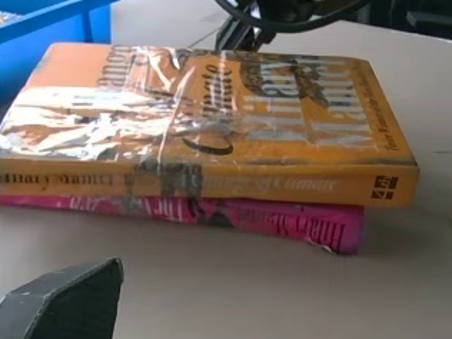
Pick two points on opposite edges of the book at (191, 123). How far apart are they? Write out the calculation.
True span ≈ 22.5 cm
Opposite edges: (3, 118), (399, 129)
Apparent span = √((399 - 3)² + (129 - 118)²) = 396 px
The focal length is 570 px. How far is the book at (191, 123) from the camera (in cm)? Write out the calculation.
Depth = focal length × true span / apparent span = 570 × 22.5 / 396 = 32.4 cm
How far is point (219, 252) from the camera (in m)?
0.300
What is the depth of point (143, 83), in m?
0.357
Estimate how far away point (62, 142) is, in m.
0.300
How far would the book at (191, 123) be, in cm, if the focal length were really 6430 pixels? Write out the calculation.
Depth = focal length × true span / apparent span = 6430 × 22.5 / 396 = 365.3 cm
